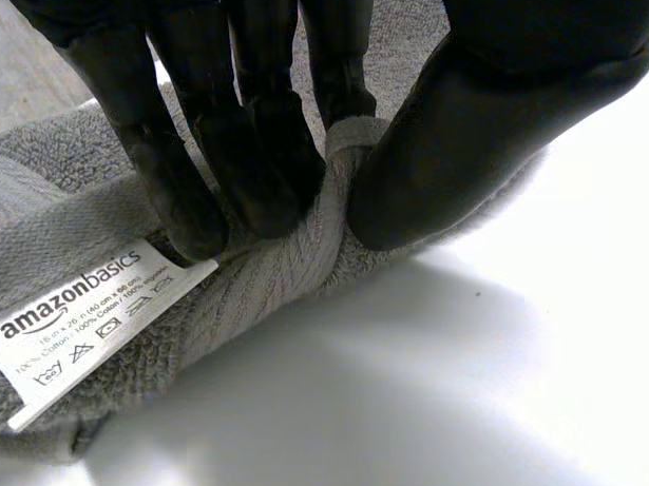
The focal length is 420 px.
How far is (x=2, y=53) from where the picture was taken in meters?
0.535

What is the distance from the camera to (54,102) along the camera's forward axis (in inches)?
23.05

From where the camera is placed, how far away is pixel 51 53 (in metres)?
0.571

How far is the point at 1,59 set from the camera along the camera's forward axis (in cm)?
53.5

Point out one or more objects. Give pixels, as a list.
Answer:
- white care label (91, 313)

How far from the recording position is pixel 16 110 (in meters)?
0.556
